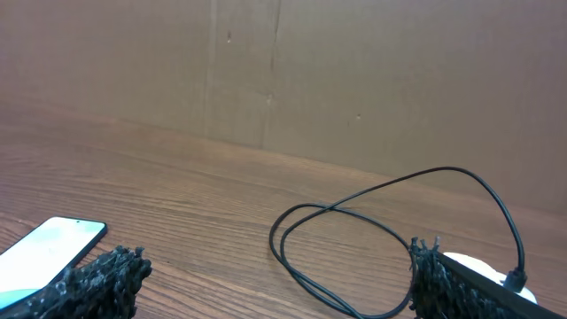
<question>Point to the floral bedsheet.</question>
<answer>No floral bedsheet in view, so I can't say.</answer>
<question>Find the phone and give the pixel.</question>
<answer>44,252</answer>
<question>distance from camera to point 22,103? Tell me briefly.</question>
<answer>Looks like 752 millimetres.</answer>
